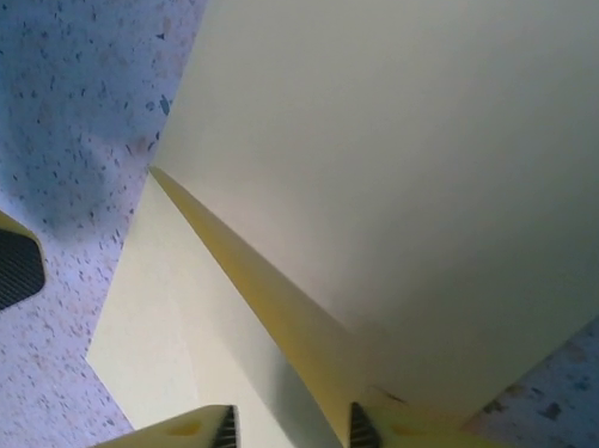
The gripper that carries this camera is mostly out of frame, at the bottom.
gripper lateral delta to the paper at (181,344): Left by 0.032 m
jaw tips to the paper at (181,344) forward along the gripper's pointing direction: 0.041 m
